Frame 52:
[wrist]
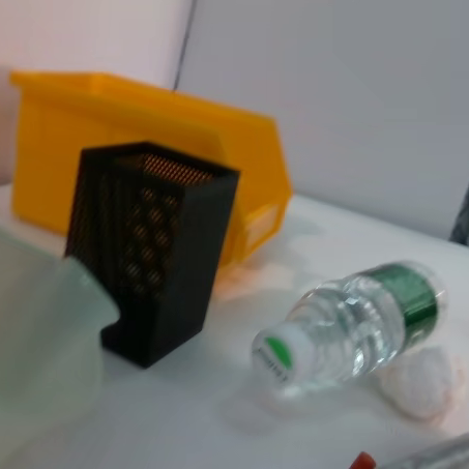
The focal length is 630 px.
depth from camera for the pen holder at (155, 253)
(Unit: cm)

34.3 cm

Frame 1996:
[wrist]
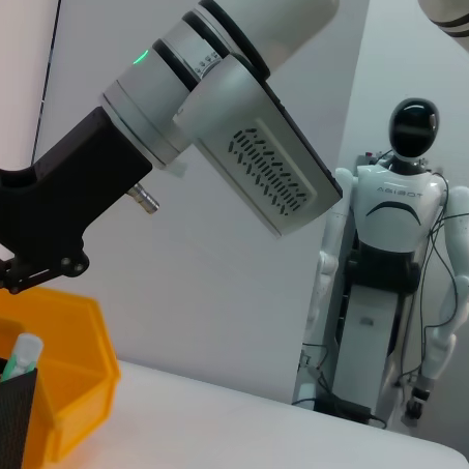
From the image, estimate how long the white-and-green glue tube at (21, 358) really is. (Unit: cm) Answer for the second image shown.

2.5 cm

